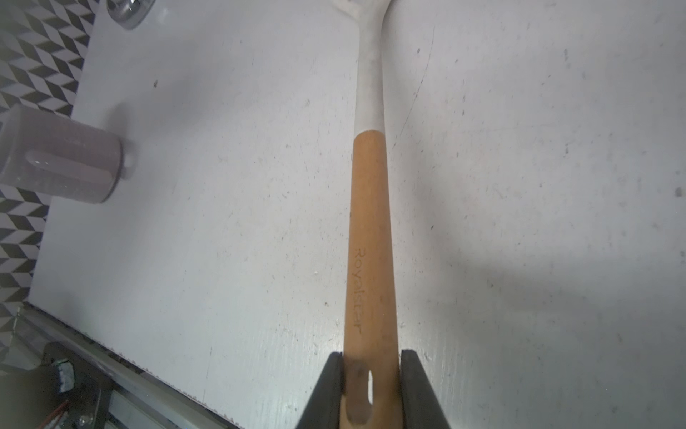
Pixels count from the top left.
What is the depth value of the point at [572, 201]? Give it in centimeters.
11.7 cm.
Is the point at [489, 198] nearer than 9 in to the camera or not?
Yes.
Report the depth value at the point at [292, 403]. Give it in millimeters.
163 mm.
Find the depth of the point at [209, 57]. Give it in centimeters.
27.1 cm.
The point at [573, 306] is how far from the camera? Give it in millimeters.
111 mm.
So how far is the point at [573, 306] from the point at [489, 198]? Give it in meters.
0.060 m.
